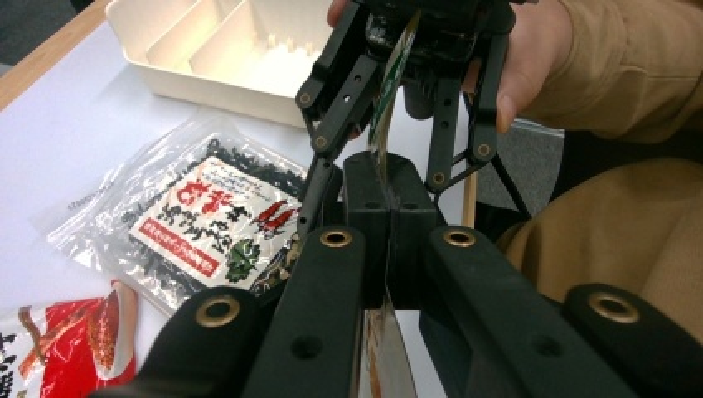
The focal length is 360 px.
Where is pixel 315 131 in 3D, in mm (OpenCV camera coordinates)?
(-17, -31, 167)

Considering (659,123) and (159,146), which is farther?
(159,146)

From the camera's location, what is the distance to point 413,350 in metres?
0.269

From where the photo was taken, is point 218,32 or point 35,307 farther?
point 218,32

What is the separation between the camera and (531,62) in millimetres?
190

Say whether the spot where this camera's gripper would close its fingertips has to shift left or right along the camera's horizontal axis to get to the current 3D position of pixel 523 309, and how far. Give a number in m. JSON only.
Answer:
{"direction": "right", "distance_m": 0.023}

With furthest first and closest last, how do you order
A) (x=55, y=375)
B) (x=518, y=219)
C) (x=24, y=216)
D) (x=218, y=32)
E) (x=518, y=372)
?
(x=518, y=219) → (x=218, y=32) → (x=24, y=216) → (x=55, y=375) → (x=518, y=372)

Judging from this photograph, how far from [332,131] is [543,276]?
21.7cm

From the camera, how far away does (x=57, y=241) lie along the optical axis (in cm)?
29.8

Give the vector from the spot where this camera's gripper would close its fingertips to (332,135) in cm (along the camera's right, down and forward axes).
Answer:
(-1.3, -2.5, 5.8)

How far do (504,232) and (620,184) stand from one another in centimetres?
13.3

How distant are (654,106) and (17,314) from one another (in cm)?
49.7

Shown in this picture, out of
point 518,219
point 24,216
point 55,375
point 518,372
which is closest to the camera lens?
point 518,372

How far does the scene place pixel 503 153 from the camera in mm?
1274

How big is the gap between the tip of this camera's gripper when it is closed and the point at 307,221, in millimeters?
63

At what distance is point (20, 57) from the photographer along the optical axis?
1475mm

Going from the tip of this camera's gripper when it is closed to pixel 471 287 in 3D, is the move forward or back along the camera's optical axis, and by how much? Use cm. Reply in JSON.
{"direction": "back", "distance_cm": 4.5}

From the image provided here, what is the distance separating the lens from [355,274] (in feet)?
0.219

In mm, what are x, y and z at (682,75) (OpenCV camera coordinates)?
(237, -89, 257)

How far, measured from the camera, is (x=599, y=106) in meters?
0.268

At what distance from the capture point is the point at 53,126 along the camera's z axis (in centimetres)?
38.3

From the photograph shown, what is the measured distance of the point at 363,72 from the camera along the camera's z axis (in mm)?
167

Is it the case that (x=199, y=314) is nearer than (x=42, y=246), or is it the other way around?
(x=199, y=314)

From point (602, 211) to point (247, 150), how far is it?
12.67 inches

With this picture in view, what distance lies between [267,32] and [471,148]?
1.251 ft

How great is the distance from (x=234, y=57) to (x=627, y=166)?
0.422 m

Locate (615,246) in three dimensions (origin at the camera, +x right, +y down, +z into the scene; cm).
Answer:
(19.9, 3.5, 26.8)
